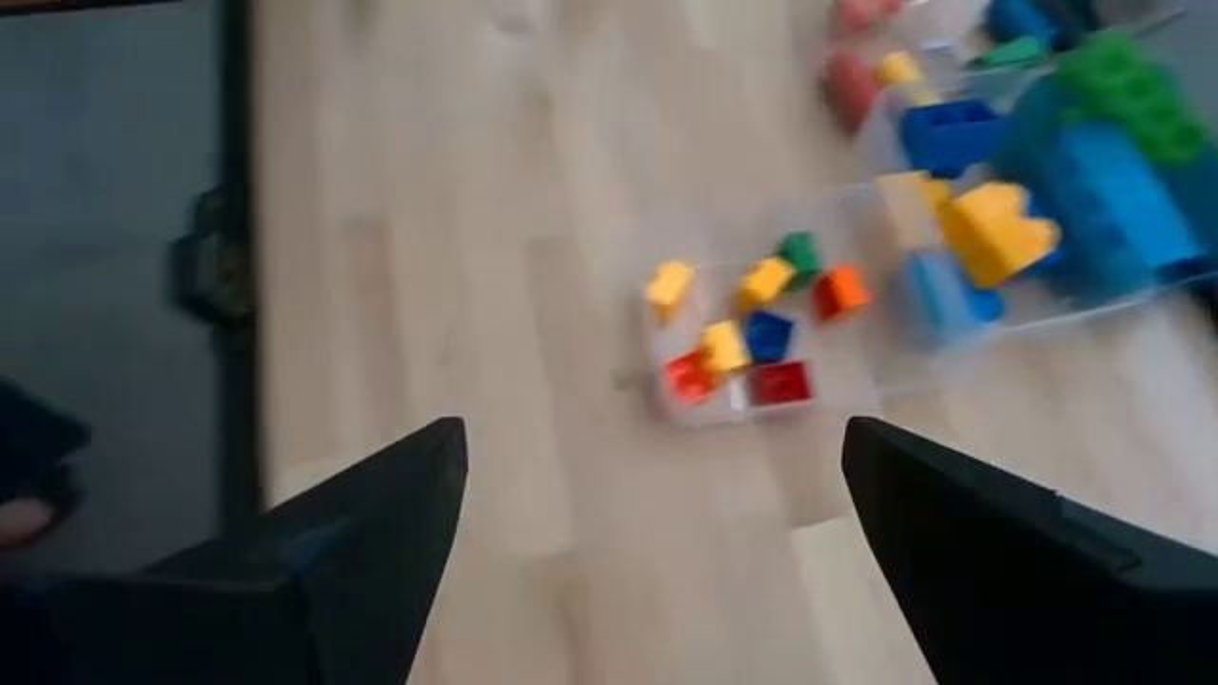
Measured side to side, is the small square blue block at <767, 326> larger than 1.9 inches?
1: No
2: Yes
1
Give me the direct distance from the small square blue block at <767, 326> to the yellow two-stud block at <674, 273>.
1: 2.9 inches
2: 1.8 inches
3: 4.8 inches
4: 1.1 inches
1
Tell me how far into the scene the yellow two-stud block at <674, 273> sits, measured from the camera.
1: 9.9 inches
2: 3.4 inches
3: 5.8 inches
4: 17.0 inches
4
